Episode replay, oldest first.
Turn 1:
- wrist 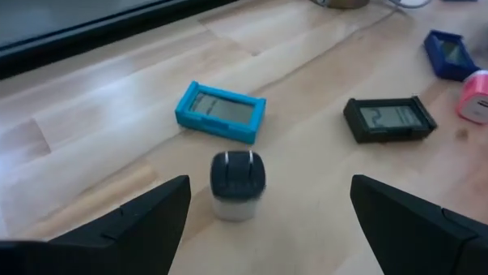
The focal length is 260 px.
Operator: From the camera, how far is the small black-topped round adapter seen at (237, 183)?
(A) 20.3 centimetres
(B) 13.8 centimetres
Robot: B
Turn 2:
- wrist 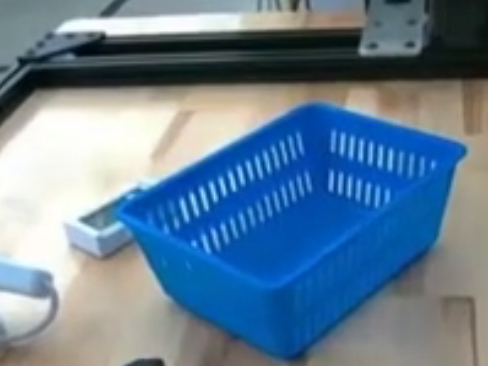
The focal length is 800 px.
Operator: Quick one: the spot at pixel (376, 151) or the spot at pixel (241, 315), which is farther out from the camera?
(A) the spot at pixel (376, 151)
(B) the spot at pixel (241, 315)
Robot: A
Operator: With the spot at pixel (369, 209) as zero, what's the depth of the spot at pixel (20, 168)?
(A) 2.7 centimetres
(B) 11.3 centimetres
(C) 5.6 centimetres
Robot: B
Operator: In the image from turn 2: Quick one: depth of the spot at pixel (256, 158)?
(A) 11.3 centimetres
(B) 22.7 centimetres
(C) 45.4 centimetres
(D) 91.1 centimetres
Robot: C
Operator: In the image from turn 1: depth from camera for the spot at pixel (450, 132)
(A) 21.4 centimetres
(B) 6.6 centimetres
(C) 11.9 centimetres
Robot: A
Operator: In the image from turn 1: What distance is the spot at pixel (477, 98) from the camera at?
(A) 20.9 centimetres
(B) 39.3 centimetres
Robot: A
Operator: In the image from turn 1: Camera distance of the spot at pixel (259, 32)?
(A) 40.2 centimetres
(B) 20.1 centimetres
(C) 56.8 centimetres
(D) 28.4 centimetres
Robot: D
